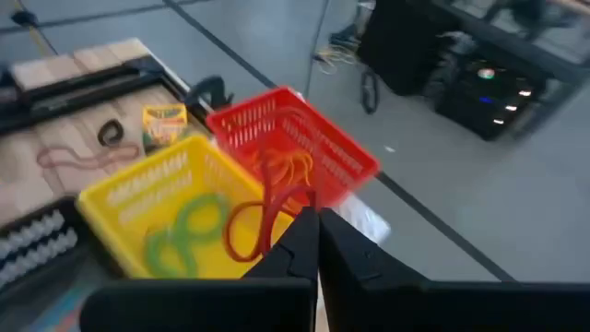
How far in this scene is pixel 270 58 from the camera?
232.3 centimetres

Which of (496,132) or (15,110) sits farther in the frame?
(496,132)

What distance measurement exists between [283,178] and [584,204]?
2.375m

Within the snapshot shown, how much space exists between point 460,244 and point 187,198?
1566 millimetres

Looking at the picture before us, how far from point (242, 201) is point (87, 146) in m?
0.358

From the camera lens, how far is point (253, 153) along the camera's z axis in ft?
1.142

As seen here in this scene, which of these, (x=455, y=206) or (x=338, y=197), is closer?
(x=338, y=197)

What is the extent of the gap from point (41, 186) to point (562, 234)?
226.0 centimetres

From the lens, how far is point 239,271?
0.264m

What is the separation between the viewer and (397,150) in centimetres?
186.9

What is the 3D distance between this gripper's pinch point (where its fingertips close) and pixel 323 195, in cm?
22.4

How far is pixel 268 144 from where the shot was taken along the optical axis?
0.363m

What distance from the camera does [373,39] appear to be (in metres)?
2.340

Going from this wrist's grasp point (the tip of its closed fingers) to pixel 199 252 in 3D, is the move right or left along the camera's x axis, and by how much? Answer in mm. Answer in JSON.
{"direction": "left", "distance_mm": 93}

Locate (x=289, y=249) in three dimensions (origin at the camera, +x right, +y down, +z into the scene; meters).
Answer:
(0.000, 0.019, 0.072)

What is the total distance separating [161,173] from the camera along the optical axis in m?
0.271

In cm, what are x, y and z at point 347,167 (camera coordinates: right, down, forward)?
(6.1, -0.2, 33.2)

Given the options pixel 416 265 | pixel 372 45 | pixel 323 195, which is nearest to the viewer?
pixel 323 195

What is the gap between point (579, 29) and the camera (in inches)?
103.01

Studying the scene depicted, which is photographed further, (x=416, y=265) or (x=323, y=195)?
(x=416, y=265)

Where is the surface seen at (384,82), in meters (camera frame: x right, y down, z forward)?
(0.740, -0.689, 2.367)

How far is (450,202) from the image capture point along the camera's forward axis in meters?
1.661

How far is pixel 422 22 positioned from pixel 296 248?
2.278 m

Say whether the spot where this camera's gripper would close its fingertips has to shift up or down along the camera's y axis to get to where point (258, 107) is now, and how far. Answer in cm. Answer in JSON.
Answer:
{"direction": "up", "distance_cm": 8.9}

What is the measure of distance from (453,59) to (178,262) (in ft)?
8.321

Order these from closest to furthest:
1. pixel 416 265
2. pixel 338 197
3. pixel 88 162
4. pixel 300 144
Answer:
pixel 338 197 < pixel 300 144 < pixel 88 162 < pixel 416 265

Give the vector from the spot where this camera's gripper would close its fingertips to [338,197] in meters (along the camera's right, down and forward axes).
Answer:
(0.035, 0.009, 0.184)
